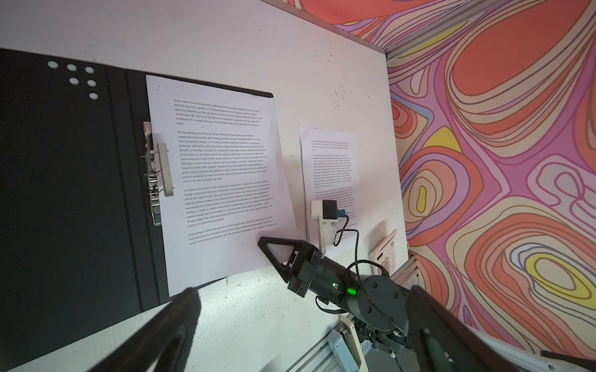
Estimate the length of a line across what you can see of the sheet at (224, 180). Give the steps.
True span ≈ 30.1 cm
Edge pixels: (214, 87), (234, 273)
Apparent span = √((234 − 214)² + (273 − 87)²) = 187 px
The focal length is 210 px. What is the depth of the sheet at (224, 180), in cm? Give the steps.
Distance = focal length × true span ÷ apparent span = 210 × 30.1 ÷ 187 = 33.8 cm
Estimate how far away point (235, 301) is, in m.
0.363
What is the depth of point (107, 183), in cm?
26.3
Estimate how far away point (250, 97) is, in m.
0.394
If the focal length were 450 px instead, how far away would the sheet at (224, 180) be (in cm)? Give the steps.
Distance = focal length × true span ÷ apparent span = 450 × 30.1 ÷ 187 = 72.4 cm
